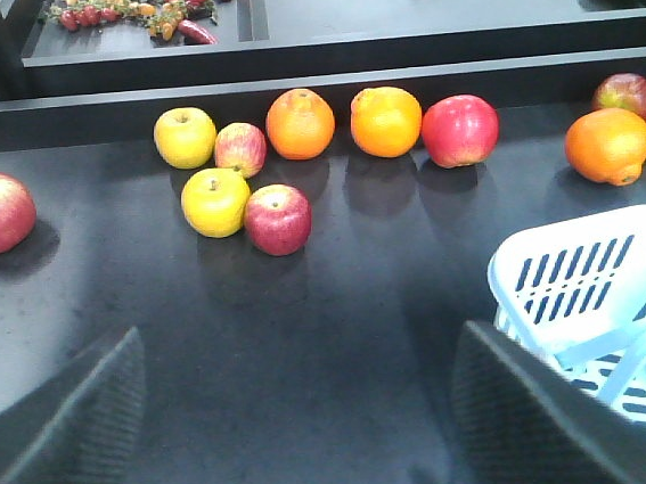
farthest of the surface at (525, 450) and the surface at (258, 424) - The surface at (258, 424)
farthest of the surface at (531, 402) and the surface at (98, 226) - The surface at (98, 226)
farthest of the surface at (376, 106) and the surface at (443, 313) - The surface at (376, 106)
